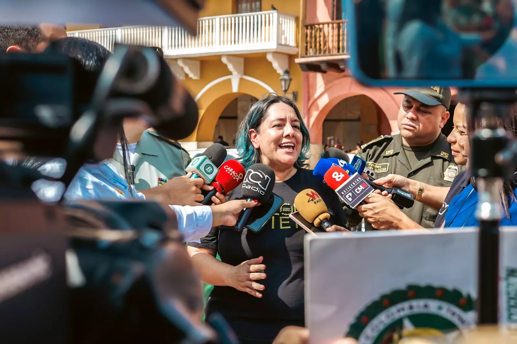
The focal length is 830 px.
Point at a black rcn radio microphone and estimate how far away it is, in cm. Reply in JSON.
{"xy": [256, 189], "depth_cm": 223.2}
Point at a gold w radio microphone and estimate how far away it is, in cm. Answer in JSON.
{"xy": [312, 208], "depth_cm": 224.2}
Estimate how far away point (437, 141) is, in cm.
298.1
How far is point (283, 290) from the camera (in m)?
2.236
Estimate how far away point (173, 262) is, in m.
1.179
